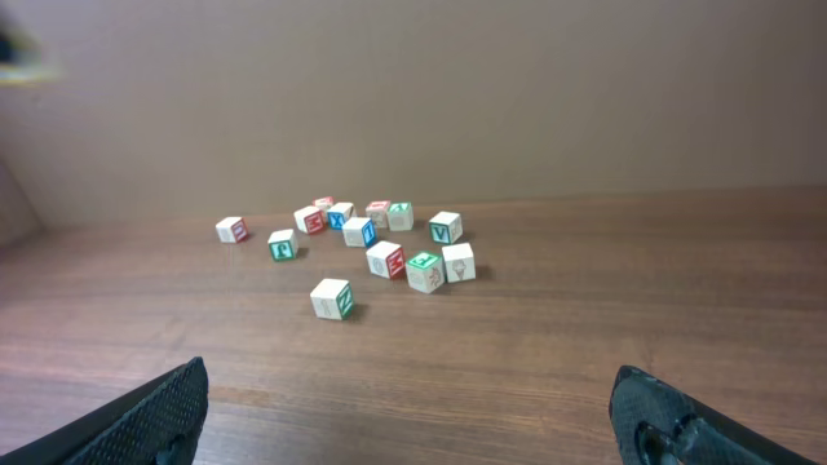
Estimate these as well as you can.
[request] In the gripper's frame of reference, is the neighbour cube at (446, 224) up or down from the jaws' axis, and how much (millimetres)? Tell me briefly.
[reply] Move the gripper 135 mm down.
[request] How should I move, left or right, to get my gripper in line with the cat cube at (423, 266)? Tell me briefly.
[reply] I'm going with right.
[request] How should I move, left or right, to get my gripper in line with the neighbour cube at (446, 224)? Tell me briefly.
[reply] I'm going with right.
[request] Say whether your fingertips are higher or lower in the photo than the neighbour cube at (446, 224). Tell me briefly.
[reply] In the photo, the fingertips appear lower than the neighbour cube at (446, 224).
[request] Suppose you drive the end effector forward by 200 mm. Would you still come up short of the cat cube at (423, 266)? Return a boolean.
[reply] true
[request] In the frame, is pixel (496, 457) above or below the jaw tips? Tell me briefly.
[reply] In the frame, pixel (496, 457) is below the jaw tips.
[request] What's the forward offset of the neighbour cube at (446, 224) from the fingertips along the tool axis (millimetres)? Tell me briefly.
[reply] Still 402 mm.
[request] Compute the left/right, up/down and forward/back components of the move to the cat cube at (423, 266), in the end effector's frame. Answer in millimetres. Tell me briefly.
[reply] Go 12 mm right, 141 mm down and 306 mm forward.
